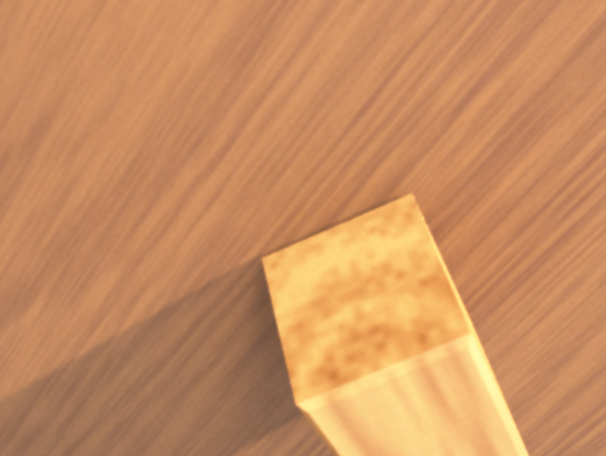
the block at pixel column 389, row 361 z distance from camera (centimeters): 15.6
distance from camera to the spot at pixel column 363, row 367 (centimeters): 15.8
closest between the spot at pixel column 193, row 385 and the spot at pixel column 463, row 333: spot at pixel column 463, row 333
est. distance the block at pixel column 389, row 361 to the spot at pixel column 44, row 70 (centimeters): 7.1
est. distance the spot at pixel column 363, row 367 to the spot at pixel column 463, row 333 (centimeters): 1.7
additional distance the spot at pixel column 377, row 257 beyond the spot at pixel column 44, row 70 (centimeters): 2.5
the spot at pixel column 416, row 123 camera distance (centimeters): 16.8
true distance the spot at pixel column 193, row 385 to the spot at pixel column 416, row 123 (centimeters): 7.7
